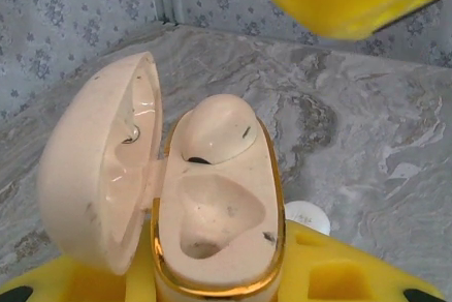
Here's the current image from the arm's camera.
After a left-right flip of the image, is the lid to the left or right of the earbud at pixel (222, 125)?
right
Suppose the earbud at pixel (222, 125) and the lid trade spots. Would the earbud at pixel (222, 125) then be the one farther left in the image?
yes
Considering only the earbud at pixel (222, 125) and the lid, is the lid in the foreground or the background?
the foreground
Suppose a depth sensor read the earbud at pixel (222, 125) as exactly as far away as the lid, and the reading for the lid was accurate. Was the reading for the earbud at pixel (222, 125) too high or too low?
too low
